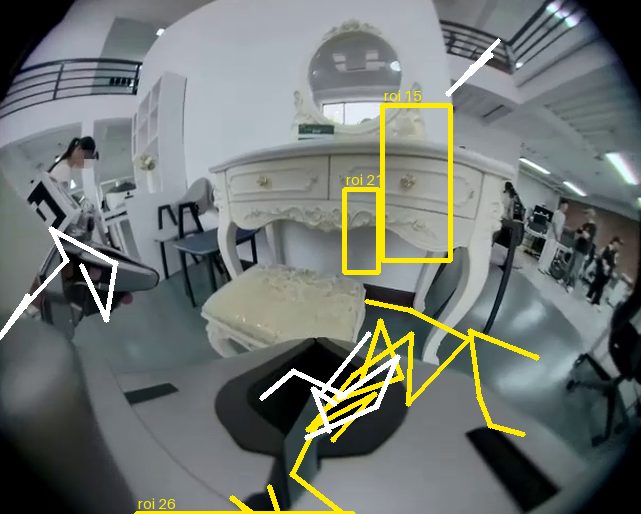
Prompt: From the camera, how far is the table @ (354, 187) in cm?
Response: 37.9 cm

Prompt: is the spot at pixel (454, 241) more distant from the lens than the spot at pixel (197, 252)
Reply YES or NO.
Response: NO

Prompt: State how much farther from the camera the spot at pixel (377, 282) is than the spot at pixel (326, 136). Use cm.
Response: 33.5 cm

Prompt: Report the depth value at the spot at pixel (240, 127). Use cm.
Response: 73.7 cm

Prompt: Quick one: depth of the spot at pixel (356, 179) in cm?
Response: 36.9 cm

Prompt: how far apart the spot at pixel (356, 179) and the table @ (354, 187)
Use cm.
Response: 1.9 cm

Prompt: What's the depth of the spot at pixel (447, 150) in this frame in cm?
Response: 24.1 cm

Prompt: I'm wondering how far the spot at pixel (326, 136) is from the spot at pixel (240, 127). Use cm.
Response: 61.2 cm

